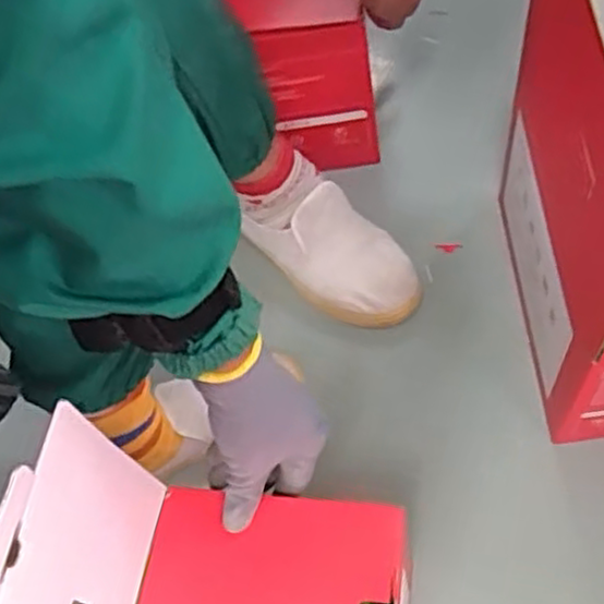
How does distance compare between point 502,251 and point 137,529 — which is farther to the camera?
point 502,251

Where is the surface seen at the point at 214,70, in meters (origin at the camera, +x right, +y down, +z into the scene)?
(-0.065, -0.179, 0.636)

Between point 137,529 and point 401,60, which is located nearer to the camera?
point 137,529

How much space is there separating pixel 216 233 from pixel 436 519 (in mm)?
422

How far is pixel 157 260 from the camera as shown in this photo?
36.8 centimetres

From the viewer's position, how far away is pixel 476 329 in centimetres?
77.2

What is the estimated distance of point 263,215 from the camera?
2.623 ft

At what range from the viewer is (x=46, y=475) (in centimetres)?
38.6

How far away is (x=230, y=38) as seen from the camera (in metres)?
0.618

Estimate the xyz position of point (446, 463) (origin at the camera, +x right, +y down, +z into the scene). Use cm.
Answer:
(14.2, 15.9, 72.6)

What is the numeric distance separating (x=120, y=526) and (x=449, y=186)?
1.901 ft

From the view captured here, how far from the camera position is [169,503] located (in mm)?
527

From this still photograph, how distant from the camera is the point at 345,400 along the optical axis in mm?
762

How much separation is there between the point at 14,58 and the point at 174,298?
5.26 inches

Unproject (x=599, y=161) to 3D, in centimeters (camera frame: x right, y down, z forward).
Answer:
(20.8, -9.8, 51.9)

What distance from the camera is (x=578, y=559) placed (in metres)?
0.656

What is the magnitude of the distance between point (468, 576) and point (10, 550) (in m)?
0.444

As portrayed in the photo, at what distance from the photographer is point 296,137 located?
861 millimetres

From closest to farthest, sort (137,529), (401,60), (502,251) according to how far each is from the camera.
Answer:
(137,529)
(502,251)
(401,60)

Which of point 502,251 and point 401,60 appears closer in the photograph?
point 502,251

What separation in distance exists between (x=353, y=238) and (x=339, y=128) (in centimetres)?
14.3

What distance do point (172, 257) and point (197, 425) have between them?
0.384 meters

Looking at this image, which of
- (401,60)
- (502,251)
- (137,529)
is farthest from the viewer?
(401,60)
